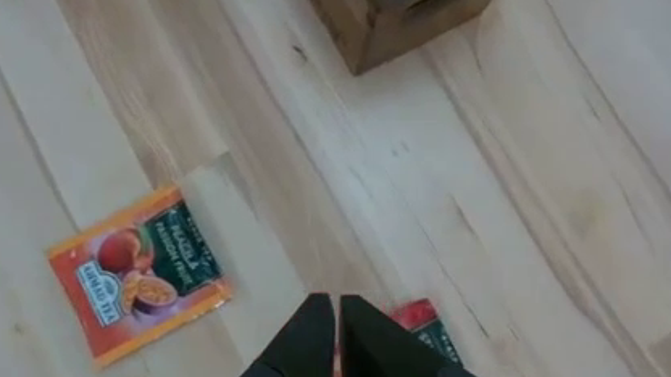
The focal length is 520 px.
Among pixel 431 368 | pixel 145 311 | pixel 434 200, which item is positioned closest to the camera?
pixel 431 368

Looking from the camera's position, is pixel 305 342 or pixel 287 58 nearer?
pixel 305 342

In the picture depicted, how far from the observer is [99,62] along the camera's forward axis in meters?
0.275

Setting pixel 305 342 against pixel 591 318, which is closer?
pixel 305 342

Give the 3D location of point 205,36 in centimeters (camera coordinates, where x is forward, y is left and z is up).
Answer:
(28.1, 7.0, 8.2)

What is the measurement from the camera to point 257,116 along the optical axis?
274mm

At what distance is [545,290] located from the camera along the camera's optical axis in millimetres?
265

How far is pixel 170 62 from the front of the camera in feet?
0.909

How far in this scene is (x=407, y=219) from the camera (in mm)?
268

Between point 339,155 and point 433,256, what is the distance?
6.9cm

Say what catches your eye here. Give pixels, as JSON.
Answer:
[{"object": "sachet", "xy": [426, 335]}]

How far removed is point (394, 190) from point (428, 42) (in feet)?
0.270

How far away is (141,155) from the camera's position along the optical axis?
0.266m

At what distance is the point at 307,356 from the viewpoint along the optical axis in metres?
0.074

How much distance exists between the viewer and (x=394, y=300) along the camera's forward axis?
10.21 inches

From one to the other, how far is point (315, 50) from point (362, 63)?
3.1cm

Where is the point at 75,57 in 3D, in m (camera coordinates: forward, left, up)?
(0.274, 0.141, 0.071)
